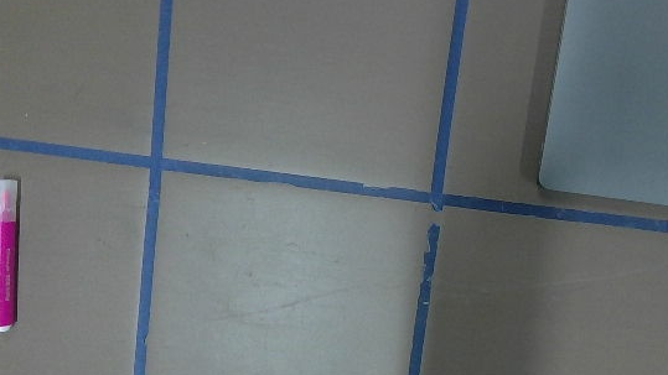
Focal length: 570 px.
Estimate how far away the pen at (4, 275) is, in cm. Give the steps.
Real size ≈ 13.2 cm
Edge pixels: (3, 331), (7, 180)
Size in pixels = sqrt((7 - 3)^2 + (331 - 180)^2) = 151 px
Distance = focal length * real size / size in pixels = 570 * 13.2 / 151 = 49.8 cm
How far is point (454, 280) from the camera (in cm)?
49.7
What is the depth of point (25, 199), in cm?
49.6
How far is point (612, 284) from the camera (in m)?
0.494
